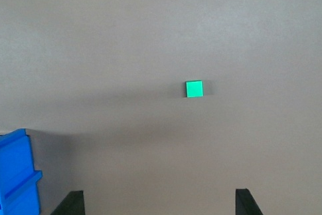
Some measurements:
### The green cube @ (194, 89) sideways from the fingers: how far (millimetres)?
53 millimetres to the right

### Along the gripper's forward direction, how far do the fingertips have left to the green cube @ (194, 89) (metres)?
0.434 metres

